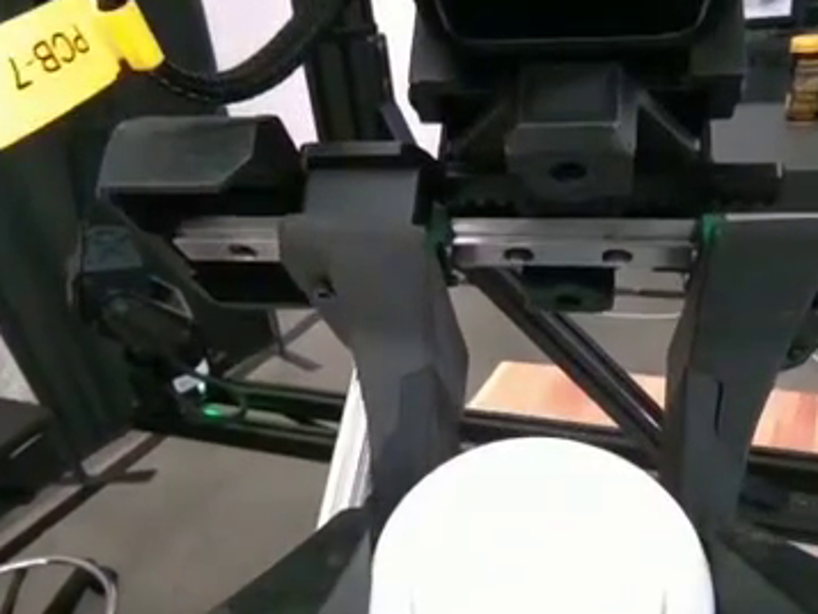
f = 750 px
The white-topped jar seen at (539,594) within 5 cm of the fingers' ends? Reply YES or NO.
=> YES
